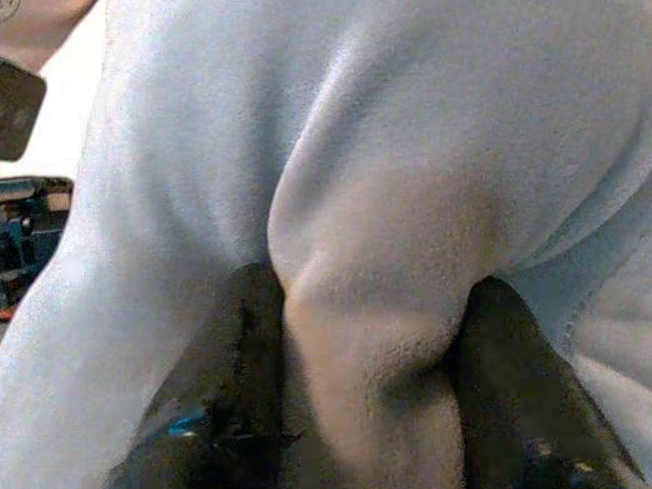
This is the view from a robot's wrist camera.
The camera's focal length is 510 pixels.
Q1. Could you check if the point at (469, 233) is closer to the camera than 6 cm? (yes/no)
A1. No.

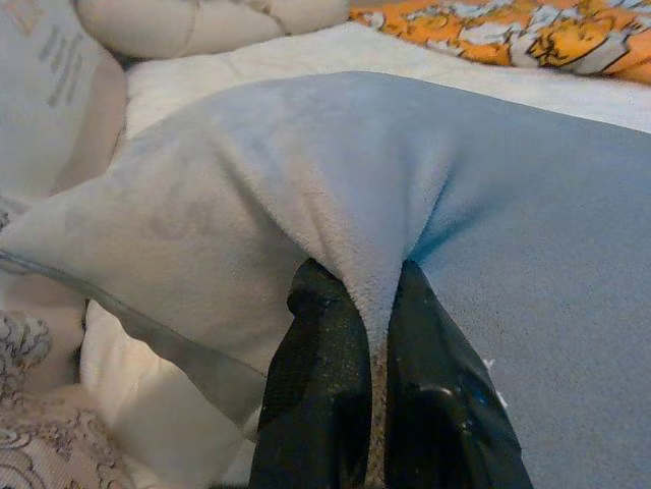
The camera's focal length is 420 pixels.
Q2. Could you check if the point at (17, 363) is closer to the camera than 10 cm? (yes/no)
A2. No.

